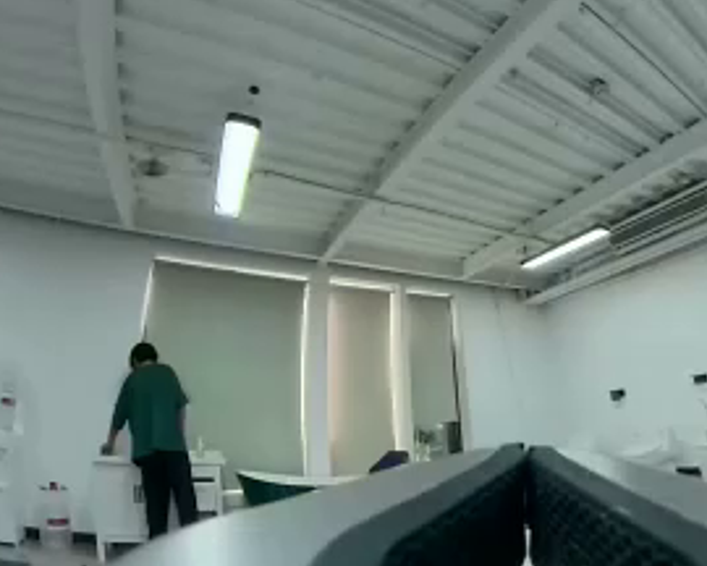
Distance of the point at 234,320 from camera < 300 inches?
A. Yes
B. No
A
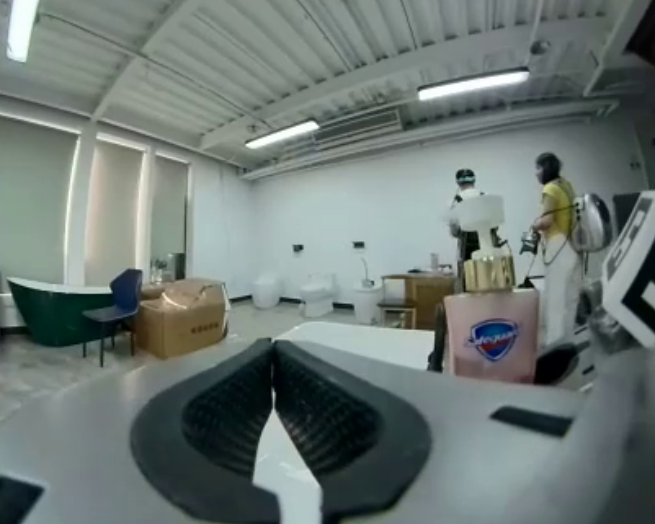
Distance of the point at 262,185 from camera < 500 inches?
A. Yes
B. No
A
